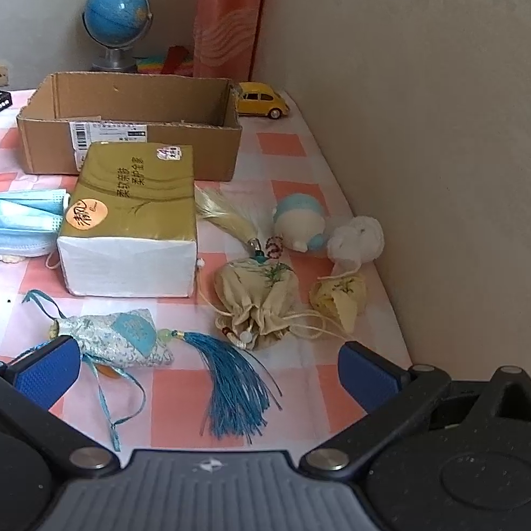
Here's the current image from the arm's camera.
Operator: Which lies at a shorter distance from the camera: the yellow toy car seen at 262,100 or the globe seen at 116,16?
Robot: The yellow toy car.
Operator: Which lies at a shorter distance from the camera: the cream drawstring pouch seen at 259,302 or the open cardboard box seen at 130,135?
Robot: The cream drawstring pouch.
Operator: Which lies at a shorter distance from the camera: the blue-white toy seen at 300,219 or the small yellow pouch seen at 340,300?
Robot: The small yellow pouch.
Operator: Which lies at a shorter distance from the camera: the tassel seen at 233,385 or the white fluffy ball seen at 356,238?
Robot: The tassel.
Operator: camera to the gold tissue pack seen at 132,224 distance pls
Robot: Close to 26.8 cm.
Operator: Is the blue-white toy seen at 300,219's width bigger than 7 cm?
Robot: No.
